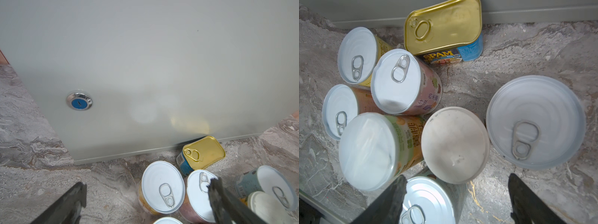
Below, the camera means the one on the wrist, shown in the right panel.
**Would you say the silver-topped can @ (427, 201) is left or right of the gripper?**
left

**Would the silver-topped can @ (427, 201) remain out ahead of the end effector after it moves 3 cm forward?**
nope

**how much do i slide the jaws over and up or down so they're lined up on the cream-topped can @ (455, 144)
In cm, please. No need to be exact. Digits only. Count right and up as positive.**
(0, 1)

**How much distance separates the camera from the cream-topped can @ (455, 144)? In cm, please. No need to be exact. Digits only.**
11

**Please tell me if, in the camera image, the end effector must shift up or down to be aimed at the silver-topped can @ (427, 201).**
down

